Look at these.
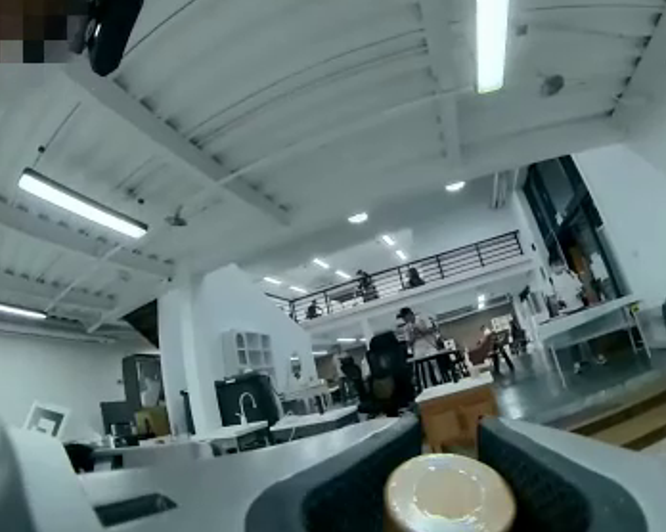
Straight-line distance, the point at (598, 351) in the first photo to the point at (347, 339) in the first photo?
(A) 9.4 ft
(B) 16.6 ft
(B) 16.6 ft
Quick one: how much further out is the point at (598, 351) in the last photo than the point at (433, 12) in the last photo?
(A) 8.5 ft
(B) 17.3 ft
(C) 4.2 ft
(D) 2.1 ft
(C) 4.2 ft
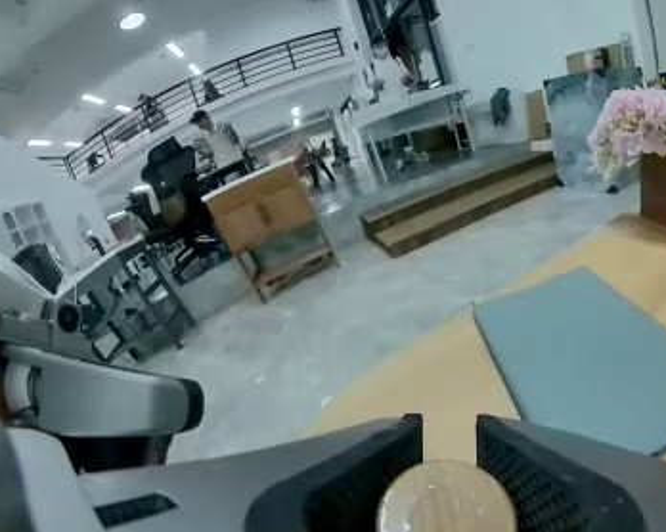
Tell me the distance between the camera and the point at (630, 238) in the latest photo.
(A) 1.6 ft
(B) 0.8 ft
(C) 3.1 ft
(B) 0.8 ft
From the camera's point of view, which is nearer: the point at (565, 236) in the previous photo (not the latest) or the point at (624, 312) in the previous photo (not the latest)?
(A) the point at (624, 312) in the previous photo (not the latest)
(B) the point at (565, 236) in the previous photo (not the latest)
(A) the point at (624, 312) in the previous photo (not the latest)
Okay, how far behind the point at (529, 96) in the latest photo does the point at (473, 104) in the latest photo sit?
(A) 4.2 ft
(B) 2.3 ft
(B) 2.3 ft
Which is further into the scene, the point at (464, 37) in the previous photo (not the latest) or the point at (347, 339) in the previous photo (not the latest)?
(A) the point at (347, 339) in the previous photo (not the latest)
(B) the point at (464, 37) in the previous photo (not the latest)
(A) the point at (347, 339) in the previous photo (not the latest)
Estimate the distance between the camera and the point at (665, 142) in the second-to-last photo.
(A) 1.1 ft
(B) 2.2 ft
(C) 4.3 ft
(C) 4.3 ft
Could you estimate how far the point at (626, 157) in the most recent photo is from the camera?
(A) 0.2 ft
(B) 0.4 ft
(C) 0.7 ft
(C) 0.7 ft
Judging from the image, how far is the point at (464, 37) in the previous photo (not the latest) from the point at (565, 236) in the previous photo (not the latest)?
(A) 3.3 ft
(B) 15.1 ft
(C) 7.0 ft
(B) 15.1 ft
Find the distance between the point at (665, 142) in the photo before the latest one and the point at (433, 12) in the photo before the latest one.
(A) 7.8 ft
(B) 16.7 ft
(A) 7.8 ft
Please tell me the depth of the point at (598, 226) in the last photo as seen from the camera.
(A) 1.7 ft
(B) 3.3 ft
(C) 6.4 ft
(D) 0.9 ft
(B) 3.3 ft
